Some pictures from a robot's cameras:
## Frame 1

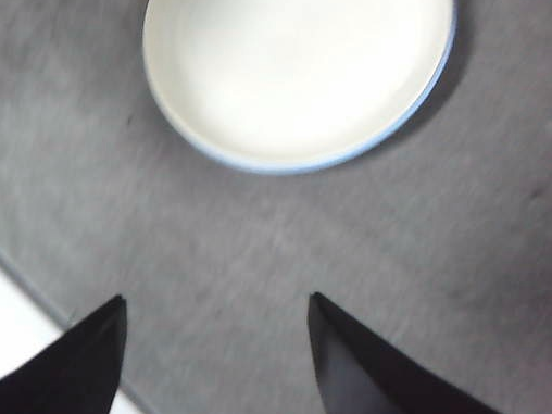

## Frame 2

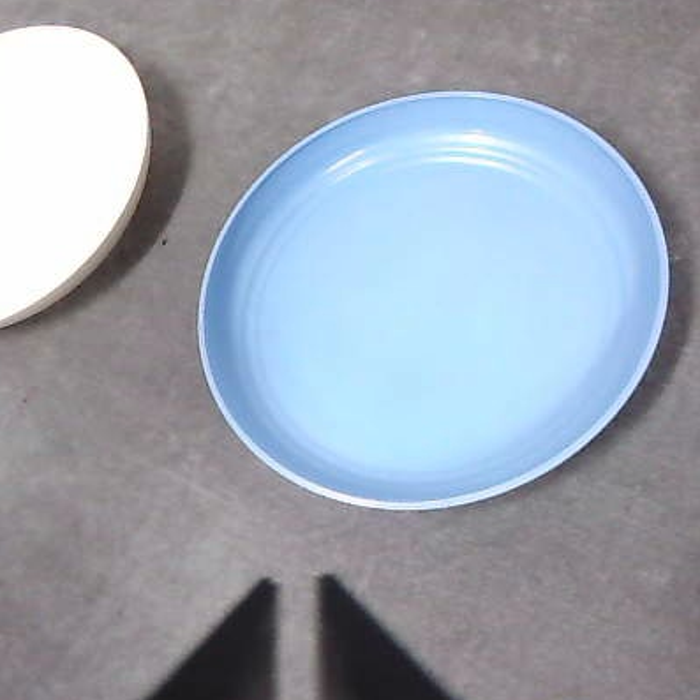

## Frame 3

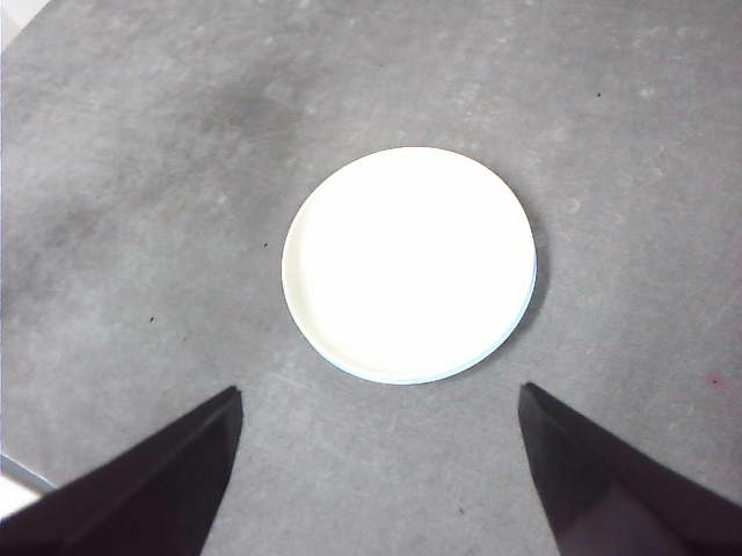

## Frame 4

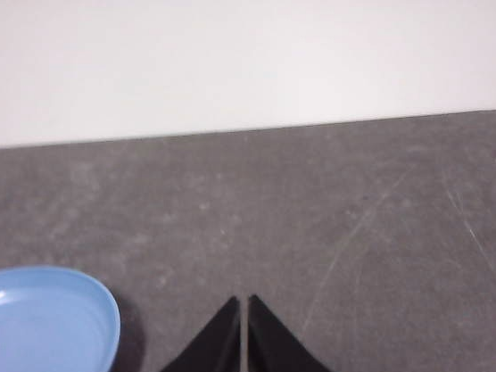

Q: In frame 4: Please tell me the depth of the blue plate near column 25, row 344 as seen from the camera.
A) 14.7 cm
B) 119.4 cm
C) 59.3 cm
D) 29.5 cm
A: D
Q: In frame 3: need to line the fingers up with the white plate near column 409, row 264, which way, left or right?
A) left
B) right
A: B
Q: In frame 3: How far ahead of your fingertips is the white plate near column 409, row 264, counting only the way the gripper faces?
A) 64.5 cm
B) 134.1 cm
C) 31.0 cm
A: C
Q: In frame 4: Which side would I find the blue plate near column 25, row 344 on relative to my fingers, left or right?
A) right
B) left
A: B
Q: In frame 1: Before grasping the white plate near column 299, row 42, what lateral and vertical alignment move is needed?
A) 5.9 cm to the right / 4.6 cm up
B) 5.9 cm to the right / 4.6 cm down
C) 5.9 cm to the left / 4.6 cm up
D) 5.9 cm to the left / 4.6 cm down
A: A
